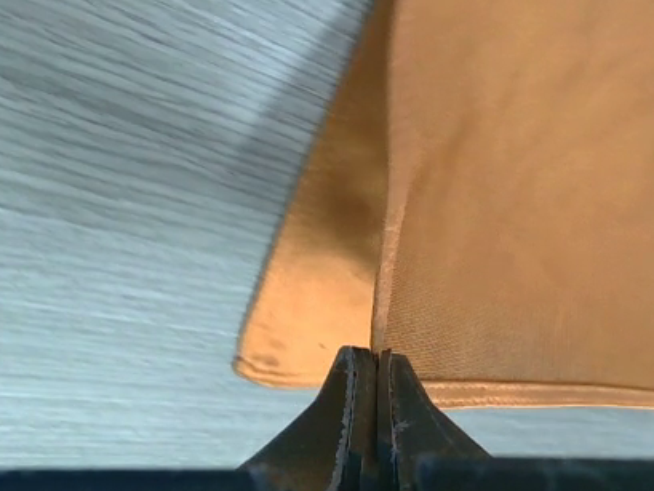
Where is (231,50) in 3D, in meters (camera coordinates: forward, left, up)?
(0.157, 0.023, 0.047)

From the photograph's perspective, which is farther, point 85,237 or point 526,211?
point 526,211

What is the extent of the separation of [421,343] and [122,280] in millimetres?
99

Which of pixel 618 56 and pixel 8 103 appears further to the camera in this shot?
pixel 618 56

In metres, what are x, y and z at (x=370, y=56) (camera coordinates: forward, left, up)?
(0.170, -0.012, 0.050)

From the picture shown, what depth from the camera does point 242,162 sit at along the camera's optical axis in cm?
17.2

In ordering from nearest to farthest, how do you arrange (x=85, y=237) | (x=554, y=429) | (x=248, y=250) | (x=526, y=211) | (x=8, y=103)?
(x=8, y=103) → (x=85, y=237) → (x=248, y=250) → (x=526, y=211) → (x=554, y=429)

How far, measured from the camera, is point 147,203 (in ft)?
0.55

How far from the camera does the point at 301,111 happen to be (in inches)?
6.73

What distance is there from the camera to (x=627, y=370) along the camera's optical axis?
28.3 cm

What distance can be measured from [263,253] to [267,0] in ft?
0.23

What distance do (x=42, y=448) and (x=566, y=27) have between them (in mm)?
204

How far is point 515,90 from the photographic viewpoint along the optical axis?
0.19 metres

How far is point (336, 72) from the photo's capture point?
169 millimetres

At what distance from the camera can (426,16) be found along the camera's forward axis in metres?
0.17

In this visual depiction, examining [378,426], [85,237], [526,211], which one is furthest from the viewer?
[526,211]

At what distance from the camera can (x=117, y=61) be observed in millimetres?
149

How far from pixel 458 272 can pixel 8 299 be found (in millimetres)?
135

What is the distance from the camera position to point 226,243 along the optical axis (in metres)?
0.18

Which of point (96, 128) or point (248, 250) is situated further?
point (248, 250)

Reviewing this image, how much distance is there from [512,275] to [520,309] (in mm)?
17

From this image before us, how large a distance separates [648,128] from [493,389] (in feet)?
0.38

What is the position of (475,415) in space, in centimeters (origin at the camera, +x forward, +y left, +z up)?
(27.1, -6.6, -7.6)
